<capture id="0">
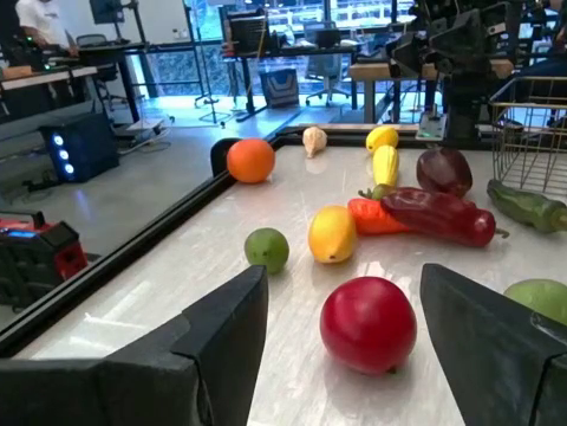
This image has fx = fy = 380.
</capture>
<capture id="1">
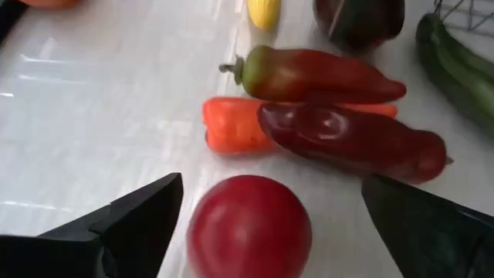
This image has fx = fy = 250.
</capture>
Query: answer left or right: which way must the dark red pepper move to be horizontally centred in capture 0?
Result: left
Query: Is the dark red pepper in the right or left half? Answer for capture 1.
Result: right
